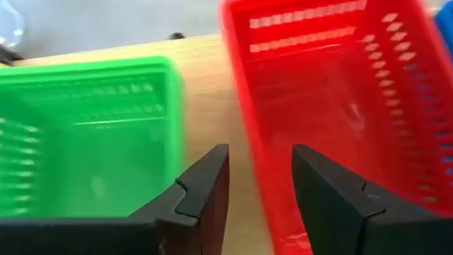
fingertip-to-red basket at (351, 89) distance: 12.7 centimeters
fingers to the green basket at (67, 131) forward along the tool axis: 8.9 centimeters
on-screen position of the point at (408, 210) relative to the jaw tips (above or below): below
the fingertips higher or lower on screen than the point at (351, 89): lower
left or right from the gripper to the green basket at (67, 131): left
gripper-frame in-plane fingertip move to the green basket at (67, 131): 13.1 centimeters left; 3.0 centimeters down
